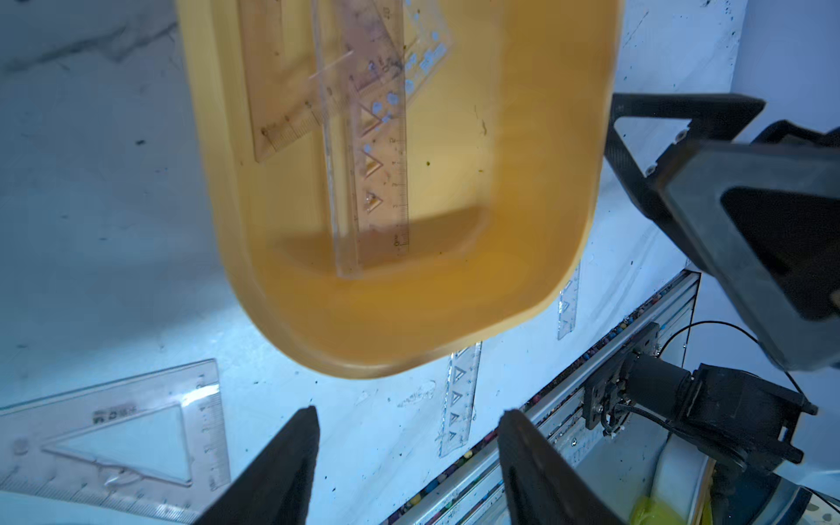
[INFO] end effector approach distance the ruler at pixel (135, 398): 2 centimeters.
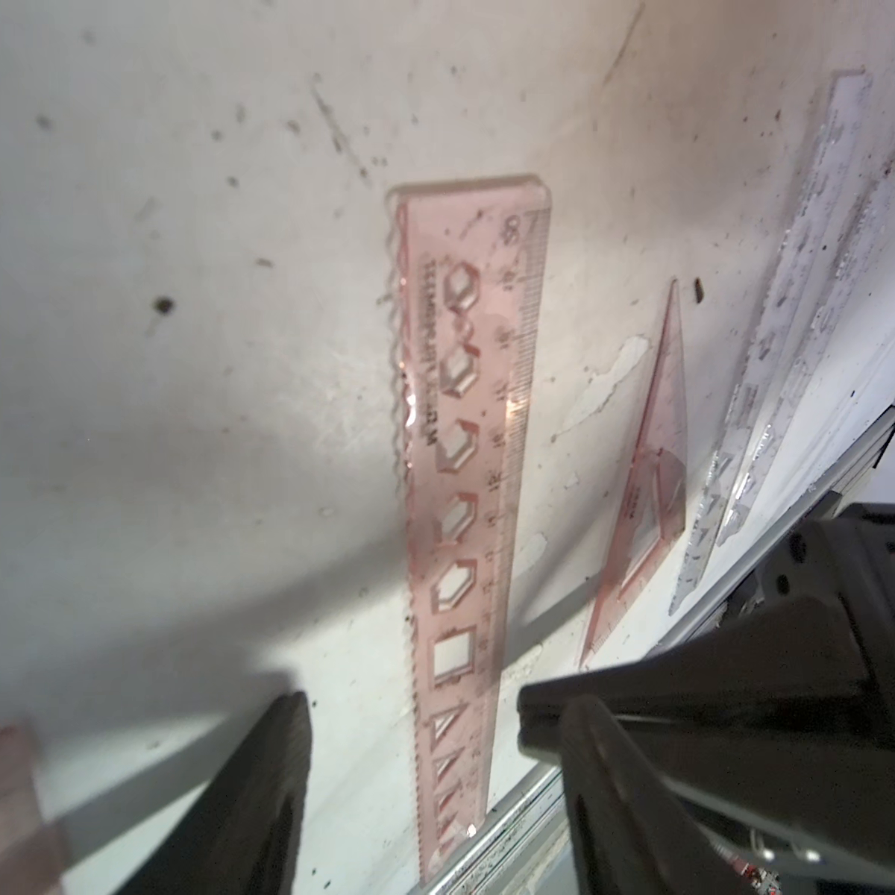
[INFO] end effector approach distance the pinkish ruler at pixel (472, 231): 2 centimeters.
